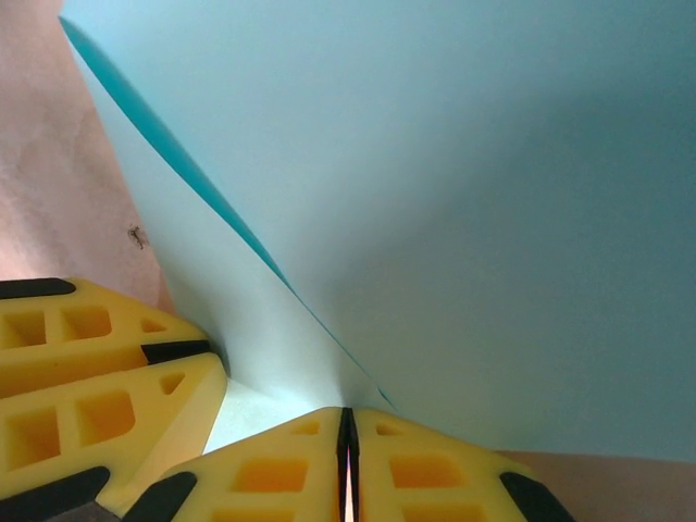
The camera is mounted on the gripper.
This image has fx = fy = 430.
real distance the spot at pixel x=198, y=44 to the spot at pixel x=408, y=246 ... 4.7 cm
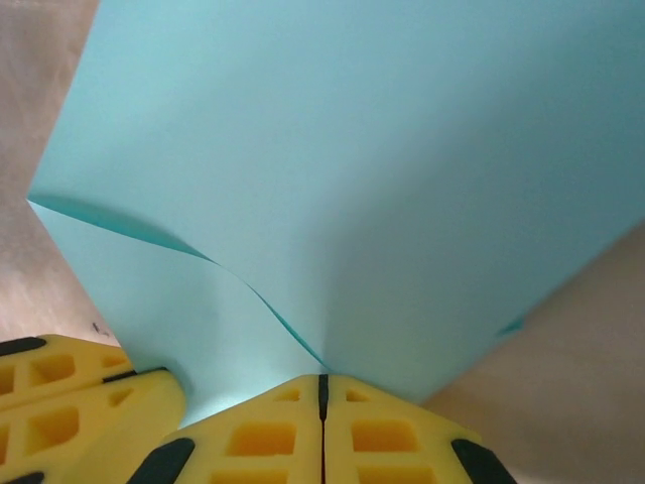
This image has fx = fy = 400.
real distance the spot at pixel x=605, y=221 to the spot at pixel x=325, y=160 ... 4.8 cm
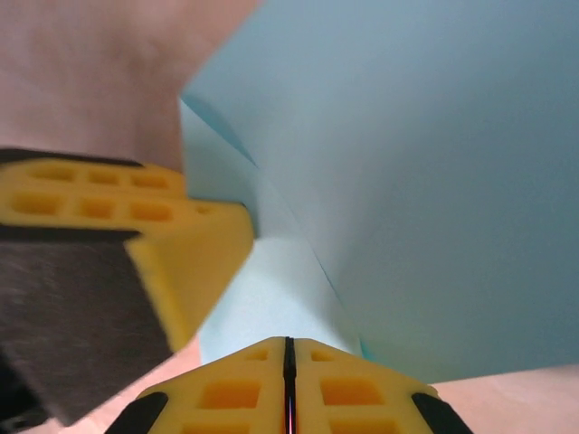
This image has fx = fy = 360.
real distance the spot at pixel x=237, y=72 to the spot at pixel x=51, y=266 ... 6.6 cm
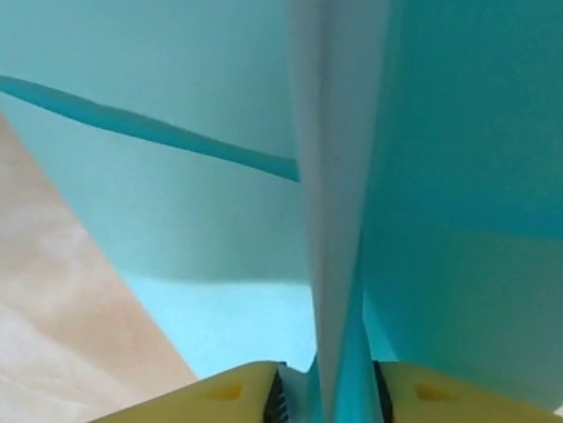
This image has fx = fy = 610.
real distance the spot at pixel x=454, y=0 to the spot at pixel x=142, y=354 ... 9.5 cm
